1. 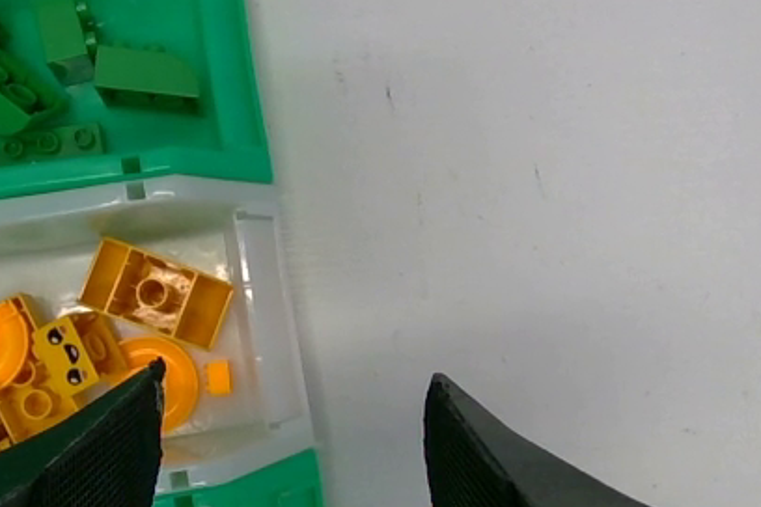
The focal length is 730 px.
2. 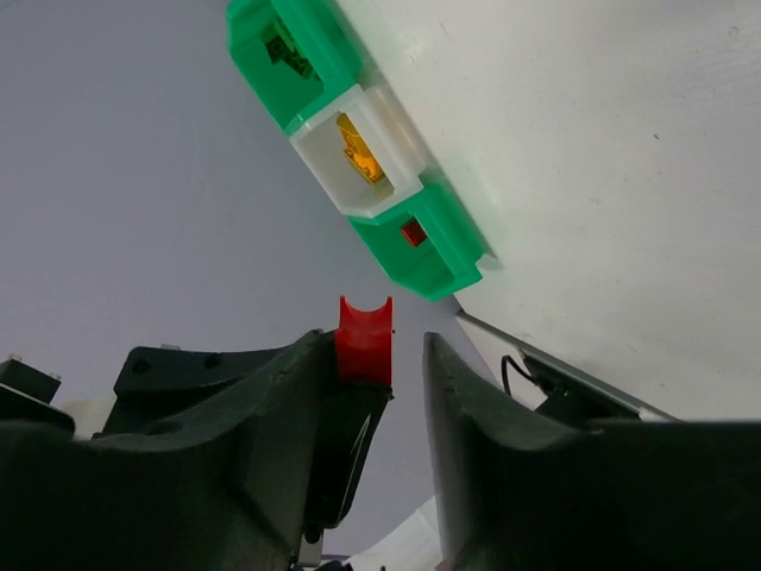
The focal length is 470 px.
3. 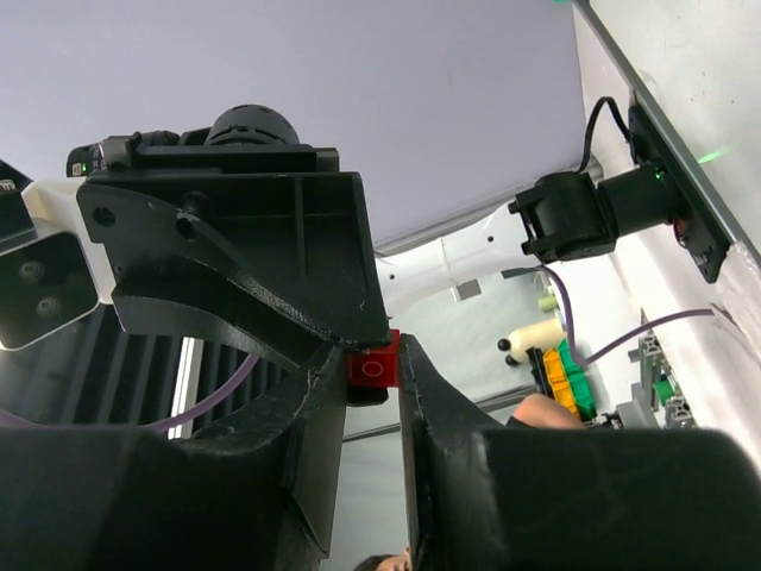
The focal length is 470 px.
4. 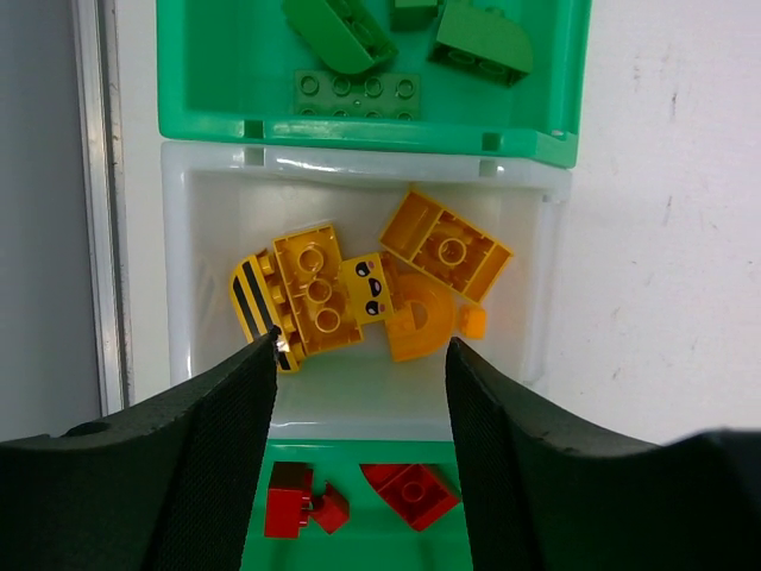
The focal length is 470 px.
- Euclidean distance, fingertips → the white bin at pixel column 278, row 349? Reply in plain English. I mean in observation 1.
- It's 17.2 centimetres.
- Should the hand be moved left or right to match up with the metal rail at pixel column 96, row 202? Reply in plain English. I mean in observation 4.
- That's left.
